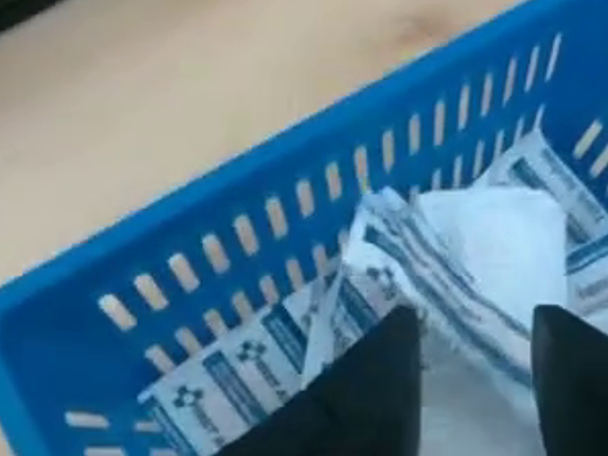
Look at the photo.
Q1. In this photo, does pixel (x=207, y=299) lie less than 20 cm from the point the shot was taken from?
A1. Yes.

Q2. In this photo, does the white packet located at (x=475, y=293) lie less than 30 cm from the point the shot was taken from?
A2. Yes.

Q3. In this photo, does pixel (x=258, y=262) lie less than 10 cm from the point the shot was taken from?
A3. No.

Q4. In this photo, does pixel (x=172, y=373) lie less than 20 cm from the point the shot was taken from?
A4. Yes.

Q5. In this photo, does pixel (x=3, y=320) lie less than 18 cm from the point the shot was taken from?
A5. Yes.

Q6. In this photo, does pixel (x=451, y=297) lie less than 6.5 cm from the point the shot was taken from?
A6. No.

